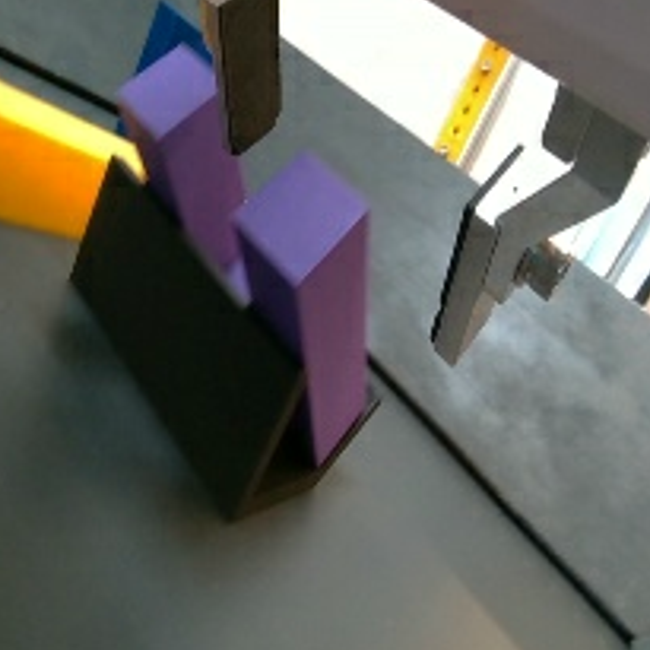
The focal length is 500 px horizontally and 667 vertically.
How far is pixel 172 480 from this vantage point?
169 millimetres

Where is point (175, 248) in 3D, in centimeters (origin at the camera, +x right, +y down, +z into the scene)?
(-5.7, -2.2, 18.8)

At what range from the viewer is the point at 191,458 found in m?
0.18

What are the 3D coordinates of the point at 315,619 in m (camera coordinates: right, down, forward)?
(-0.003, 0.073, 0.163)

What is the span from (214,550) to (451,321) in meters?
0.09

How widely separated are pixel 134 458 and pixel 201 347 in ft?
0.12

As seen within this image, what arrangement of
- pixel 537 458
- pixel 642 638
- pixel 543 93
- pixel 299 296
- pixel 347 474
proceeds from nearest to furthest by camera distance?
pixel 299 296 < pixel 347 474 < pixel 642 638 < pixel 537 458 < pixel 543 93

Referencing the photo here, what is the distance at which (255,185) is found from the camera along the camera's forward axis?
49.1 centimetres

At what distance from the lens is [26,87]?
388mm

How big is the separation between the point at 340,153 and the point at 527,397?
25.7cm

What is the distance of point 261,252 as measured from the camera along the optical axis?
0.474ft

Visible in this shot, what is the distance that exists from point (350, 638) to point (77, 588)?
0.09m

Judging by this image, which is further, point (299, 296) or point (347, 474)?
point (347, 474)

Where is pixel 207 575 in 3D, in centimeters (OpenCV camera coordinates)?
(-3.5, 5.7, 14.9)

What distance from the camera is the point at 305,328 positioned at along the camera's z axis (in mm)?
151

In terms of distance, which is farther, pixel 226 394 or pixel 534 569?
pixel 534 569

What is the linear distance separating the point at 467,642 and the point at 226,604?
0.374 feet

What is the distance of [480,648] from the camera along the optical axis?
210 mm

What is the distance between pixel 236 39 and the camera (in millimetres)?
137

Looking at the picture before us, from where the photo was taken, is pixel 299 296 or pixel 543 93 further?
pixel 543 93

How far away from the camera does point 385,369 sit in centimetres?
39.6

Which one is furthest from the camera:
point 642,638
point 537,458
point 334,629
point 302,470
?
point 537,458

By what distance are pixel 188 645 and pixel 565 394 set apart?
339 mm
